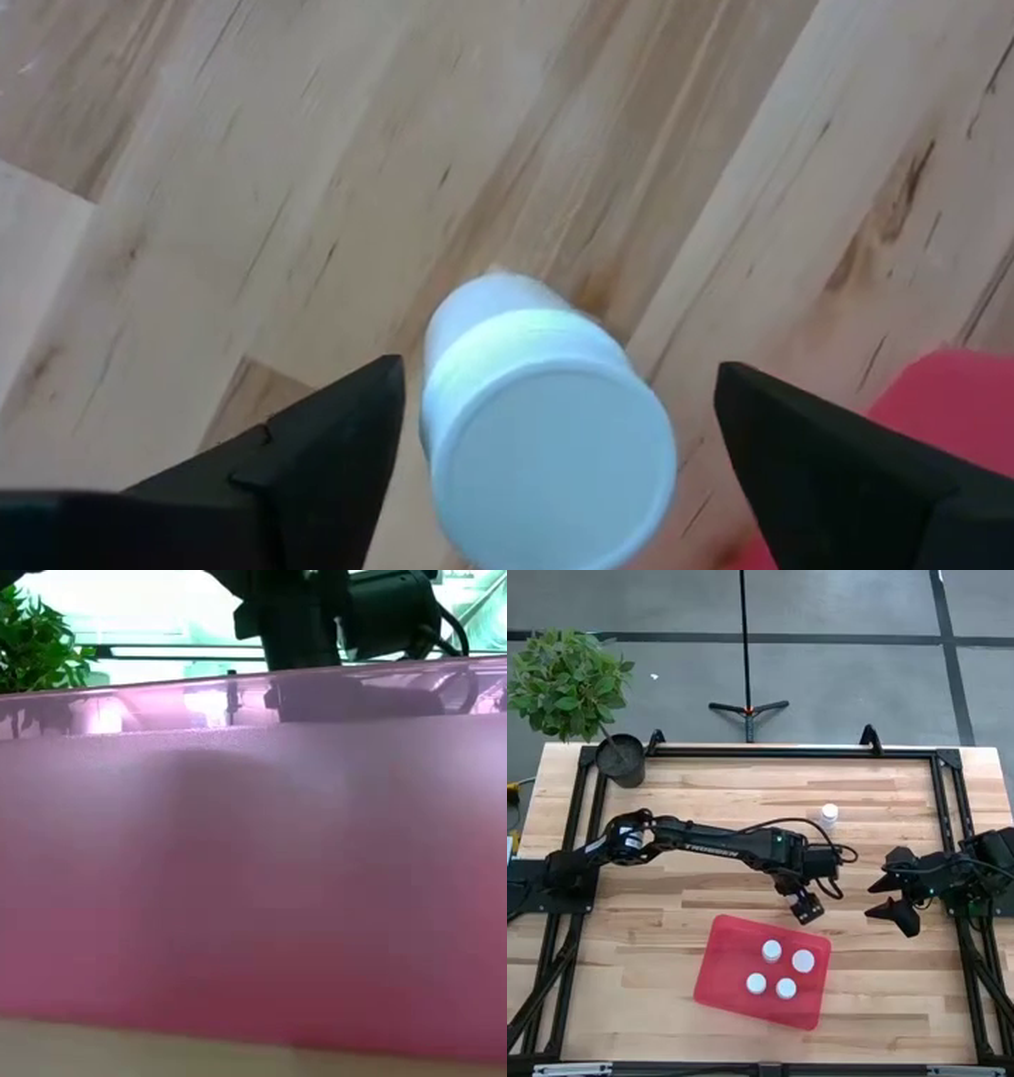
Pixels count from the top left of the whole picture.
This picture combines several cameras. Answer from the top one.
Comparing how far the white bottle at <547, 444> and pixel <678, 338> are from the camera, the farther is pixel <678, 338>.
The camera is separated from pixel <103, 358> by 0.133 m.
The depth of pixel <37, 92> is 0.124 m.
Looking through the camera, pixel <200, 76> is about 0.127 m away.
